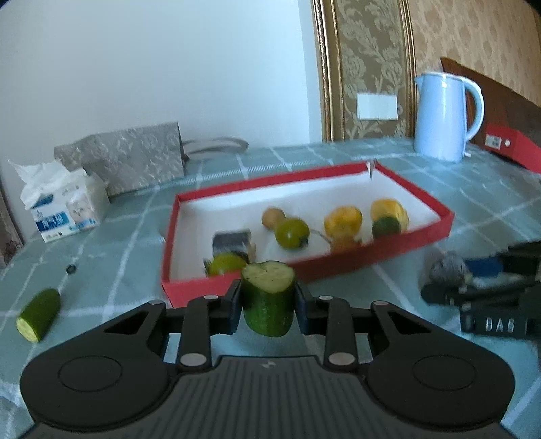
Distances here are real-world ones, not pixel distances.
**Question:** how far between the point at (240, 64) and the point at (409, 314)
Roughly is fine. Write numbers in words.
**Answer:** eighty-two centimetres

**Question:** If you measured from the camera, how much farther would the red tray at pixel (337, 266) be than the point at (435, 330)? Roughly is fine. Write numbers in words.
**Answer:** fifteen centimetres

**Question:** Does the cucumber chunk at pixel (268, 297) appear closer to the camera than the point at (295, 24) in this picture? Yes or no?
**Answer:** yes

